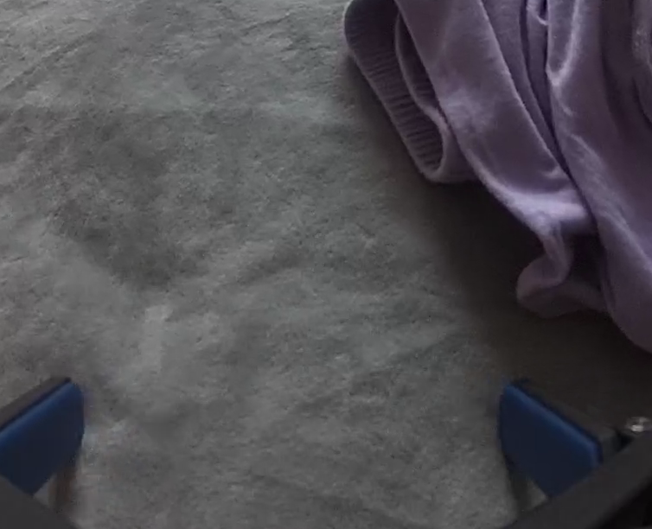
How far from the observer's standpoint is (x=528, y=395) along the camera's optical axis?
133mm

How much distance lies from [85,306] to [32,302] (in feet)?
0.050

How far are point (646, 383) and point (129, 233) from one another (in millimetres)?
144

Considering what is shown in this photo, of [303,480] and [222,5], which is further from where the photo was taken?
[222,5]

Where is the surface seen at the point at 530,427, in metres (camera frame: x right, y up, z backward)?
(0.043, -0.034, -0.128)

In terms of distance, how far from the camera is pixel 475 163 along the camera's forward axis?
0.162 meters

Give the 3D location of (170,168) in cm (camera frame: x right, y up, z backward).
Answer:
(-4.4, 2.8, -18.1)

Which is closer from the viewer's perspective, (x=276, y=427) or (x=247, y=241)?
(x=276, y=427)

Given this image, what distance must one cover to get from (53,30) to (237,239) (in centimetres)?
11.4

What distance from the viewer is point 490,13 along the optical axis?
0.175 metres

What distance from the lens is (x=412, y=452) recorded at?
144 millimetres

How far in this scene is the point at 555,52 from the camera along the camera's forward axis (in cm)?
16.7

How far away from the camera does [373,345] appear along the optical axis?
156 mm

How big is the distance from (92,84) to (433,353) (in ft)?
0.446

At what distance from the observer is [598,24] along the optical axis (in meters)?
0.162

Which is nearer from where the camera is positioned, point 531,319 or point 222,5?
point 531,319

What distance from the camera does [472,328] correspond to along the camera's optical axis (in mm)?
160
